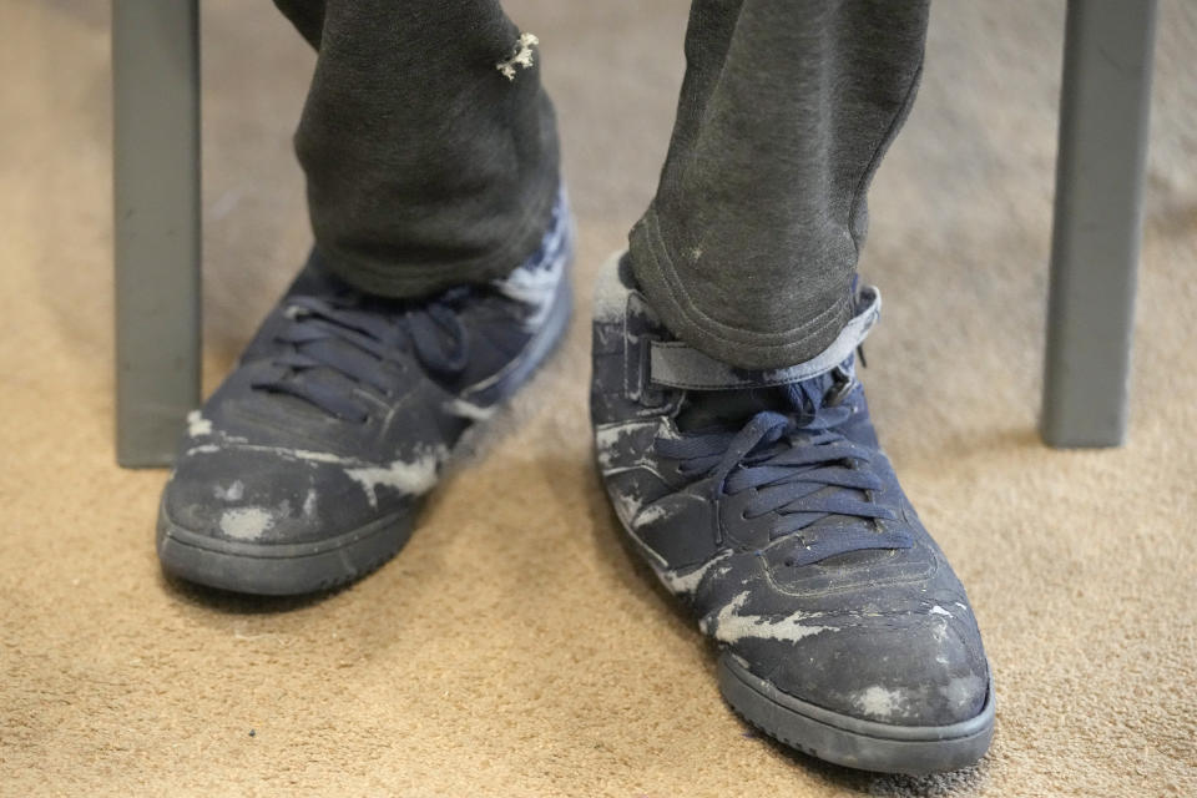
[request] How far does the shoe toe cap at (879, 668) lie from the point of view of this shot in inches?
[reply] ~28 in
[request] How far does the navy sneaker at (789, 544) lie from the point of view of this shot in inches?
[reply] ~30 in
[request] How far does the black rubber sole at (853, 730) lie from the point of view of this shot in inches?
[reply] ~27 in
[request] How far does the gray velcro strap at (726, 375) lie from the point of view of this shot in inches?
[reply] ~30 in
